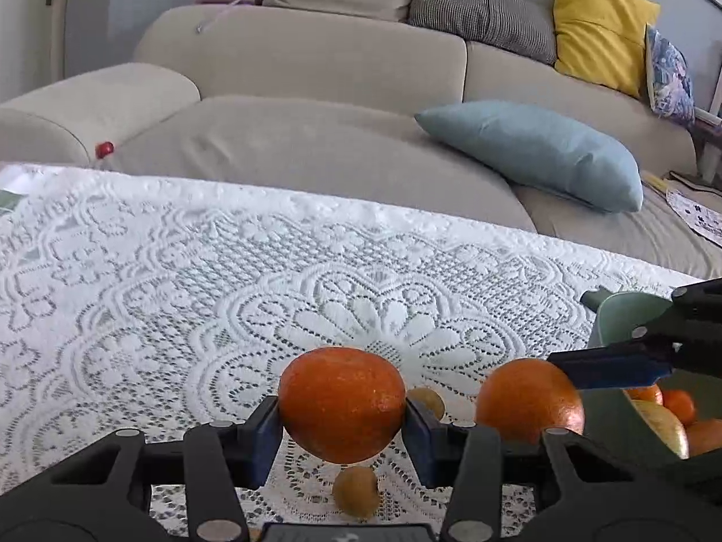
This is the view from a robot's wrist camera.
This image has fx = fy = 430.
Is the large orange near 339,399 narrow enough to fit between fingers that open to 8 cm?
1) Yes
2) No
1

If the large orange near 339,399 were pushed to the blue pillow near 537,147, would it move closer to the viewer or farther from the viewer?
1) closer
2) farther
2

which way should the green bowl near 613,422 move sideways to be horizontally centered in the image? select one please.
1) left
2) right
1

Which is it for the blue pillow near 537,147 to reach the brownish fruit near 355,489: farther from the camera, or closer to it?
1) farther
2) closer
2

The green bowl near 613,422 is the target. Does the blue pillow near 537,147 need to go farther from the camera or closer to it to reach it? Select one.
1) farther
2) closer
2

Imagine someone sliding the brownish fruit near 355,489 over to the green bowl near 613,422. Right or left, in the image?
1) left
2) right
2

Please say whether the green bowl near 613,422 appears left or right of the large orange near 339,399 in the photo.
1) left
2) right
2

